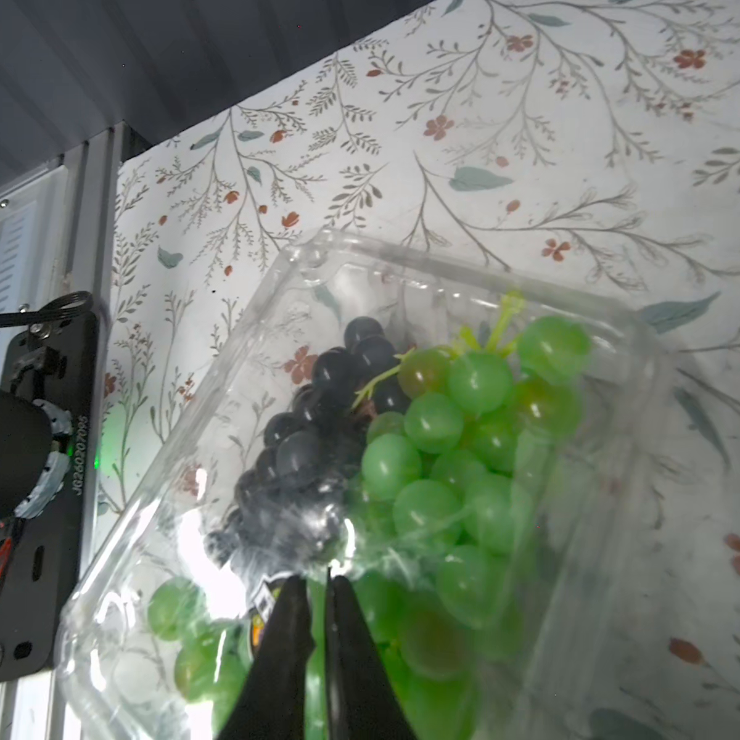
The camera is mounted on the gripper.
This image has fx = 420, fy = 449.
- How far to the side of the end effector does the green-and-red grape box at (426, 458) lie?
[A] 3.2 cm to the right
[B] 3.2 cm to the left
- [A]
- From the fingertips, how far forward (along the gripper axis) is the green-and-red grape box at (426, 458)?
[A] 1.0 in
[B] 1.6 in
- [B]
